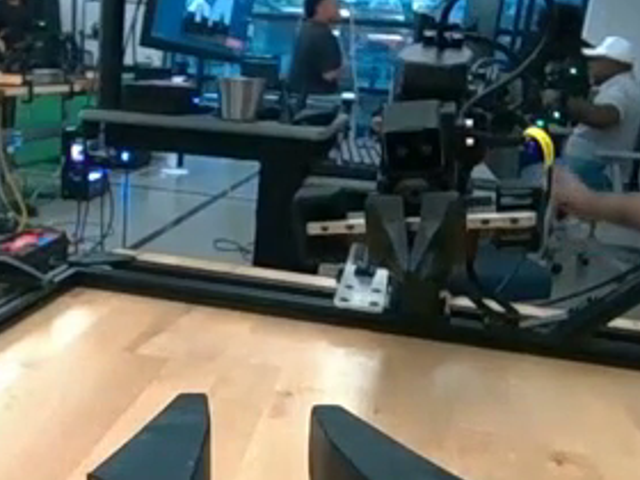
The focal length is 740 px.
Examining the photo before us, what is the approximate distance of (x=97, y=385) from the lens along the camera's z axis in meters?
0.552

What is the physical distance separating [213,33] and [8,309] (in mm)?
1074

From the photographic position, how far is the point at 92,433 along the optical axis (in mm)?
477

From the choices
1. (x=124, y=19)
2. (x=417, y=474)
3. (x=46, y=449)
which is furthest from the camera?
(x=124, y=19)

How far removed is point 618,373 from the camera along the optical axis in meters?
0.723

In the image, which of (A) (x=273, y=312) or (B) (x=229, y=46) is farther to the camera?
(B) (x=229, y=46)

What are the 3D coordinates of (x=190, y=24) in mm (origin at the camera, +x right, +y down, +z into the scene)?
(-252, -412, 1438)

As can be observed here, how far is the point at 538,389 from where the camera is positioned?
66.0 cm

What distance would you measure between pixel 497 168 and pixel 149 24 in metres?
0.834

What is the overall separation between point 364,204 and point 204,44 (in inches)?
42.78

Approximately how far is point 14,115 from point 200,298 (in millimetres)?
4052

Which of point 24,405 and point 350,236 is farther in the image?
point 350,236

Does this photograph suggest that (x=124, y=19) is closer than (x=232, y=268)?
No

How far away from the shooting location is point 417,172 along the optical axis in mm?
590

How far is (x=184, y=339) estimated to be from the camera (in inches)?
26.39

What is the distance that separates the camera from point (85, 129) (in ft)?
4.492

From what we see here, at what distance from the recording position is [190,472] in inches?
2.98

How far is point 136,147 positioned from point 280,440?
94.7 centimetres

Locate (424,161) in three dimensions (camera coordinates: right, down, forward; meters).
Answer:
(0.075, -0.058, 0.584)

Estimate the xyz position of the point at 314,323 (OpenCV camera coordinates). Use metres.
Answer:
(-0.008, 0.086, 0.759)

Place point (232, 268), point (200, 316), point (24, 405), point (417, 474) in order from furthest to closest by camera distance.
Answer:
point (232, 268), point (200, 316), point (24, 405), point (417, 474)

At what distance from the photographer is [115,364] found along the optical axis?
1.955 ft

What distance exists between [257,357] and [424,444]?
0.181m
